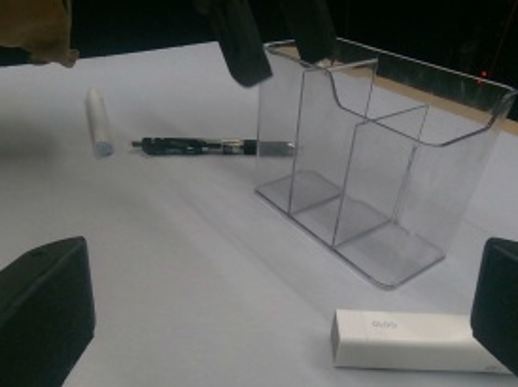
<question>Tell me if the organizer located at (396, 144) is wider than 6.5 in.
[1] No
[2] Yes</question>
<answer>[1]</answer>
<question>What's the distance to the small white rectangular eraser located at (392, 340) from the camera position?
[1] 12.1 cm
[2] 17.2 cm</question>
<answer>[2]</answer>
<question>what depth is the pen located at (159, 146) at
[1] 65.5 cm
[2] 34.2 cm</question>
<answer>[2]</answer>
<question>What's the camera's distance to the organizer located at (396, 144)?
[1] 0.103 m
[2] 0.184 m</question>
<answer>[2]</answer>
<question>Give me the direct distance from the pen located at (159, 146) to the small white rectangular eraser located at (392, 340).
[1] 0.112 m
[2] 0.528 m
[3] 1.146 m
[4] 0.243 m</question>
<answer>[4]</answer>
